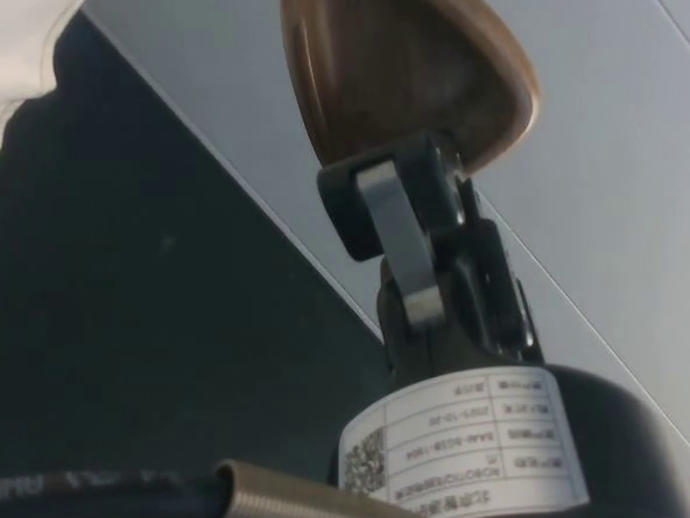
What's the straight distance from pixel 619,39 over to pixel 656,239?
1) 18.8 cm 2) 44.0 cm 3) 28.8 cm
3
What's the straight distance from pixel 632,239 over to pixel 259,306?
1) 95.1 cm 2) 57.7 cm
2
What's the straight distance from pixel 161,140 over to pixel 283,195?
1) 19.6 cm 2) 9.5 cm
1
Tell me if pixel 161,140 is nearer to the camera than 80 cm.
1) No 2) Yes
1
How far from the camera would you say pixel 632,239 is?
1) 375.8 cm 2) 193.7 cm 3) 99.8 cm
3
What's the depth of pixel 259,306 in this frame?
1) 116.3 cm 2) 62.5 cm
1
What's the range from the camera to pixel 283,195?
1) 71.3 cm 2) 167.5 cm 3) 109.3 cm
3
